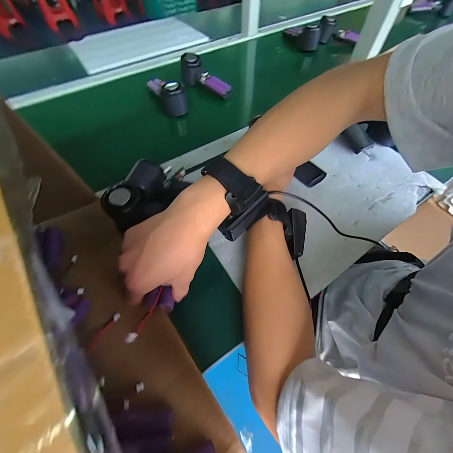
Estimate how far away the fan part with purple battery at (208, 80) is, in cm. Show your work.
Edge pixels: (181, 55), (227, 98)
True size ≈ 16.3 cm
Apparent size = √((227 − 181)² + (98 − 55)²) = 63 px
Focal length ≈ 210 px
Distance = focal length × true size ÷ apparent size = 210 × 16.3 ÷ 63 = 54.3 cm
